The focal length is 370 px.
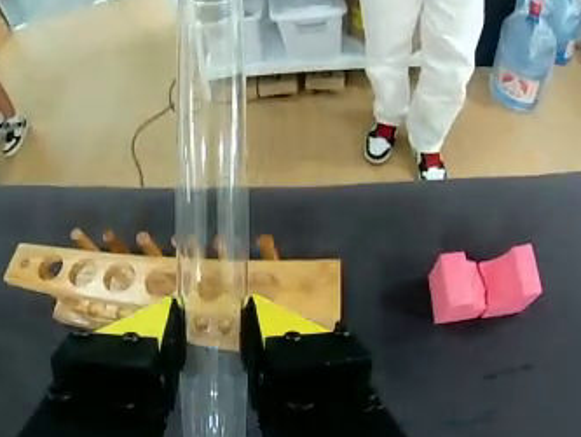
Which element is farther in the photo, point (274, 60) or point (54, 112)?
point (54, 112)

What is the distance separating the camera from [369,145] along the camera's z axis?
4.365ft

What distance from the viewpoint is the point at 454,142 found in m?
1.34

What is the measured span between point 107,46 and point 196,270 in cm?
266.1

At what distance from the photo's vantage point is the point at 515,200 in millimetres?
316

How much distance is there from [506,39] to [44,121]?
2.44m

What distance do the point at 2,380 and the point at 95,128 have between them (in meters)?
1.71

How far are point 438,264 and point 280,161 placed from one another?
1174mm

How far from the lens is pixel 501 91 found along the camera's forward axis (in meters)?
1.38

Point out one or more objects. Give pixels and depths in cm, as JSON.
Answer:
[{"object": "upright test tube", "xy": [213, 198], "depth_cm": 10.2}]

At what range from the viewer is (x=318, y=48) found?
1.40 metres

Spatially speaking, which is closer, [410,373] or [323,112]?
[410,373]

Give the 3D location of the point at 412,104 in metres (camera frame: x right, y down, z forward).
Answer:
(0.428, -0.371, 1.171)

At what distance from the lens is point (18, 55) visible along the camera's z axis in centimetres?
238.2

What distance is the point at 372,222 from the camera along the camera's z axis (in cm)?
32.2

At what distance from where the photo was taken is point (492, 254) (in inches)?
11.46

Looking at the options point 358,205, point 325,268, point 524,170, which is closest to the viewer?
point 325,268

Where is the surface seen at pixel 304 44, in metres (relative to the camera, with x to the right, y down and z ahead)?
(0.075, -0.697, 1.383)
